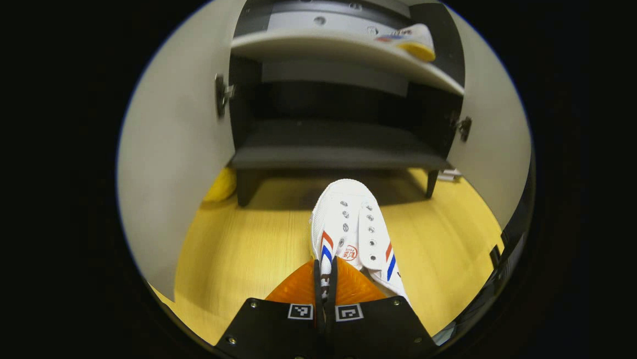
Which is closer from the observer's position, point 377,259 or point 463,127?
point 377,259

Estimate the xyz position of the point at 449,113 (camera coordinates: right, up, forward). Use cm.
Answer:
(30.7, 17.5, 29.8)

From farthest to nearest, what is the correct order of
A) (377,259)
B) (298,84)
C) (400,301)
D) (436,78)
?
(298,84)
(436,78)
(377,259)
(400,301)

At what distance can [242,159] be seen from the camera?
0.773 ft

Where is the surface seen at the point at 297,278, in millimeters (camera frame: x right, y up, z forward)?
(-16, -80, 106)

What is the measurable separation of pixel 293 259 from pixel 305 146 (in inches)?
7.71

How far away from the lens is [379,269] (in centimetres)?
12.8

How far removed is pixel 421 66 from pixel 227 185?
1.358ft

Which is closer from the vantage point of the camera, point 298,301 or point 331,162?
point 298,301

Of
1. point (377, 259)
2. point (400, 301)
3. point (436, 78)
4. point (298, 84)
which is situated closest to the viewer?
point (400, 301)

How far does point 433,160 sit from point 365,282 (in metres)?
0.308

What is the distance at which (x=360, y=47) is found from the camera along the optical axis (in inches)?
6.98

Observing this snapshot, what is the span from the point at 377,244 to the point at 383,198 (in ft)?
0.654

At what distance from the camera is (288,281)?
10.3 cm

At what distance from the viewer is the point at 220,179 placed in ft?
0.865

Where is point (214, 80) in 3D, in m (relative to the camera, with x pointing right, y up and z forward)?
(-0.123, 0.129, 0.146)

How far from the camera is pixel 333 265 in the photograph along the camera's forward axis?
119mm

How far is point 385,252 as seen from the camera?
5.61 inches

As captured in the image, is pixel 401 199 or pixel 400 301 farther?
pixel 401 199

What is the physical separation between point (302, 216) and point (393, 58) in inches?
13.25

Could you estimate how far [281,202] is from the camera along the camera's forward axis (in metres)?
0.301

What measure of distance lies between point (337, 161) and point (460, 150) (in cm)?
29.0

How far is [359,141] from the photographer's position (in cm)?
31.7
